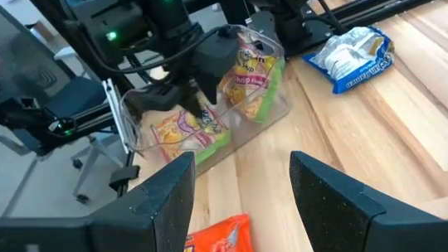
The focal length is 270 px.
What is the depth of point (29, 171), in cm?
225.4
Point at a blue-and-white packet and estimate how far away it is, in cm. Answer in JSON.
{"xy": [353, 58], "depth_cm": 41.1}
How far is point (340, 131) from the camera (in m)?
0.373
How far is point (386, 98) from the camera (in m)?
0.379
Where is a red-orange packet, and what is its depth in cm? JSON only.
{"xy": [219, 244], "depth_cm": 30.1}
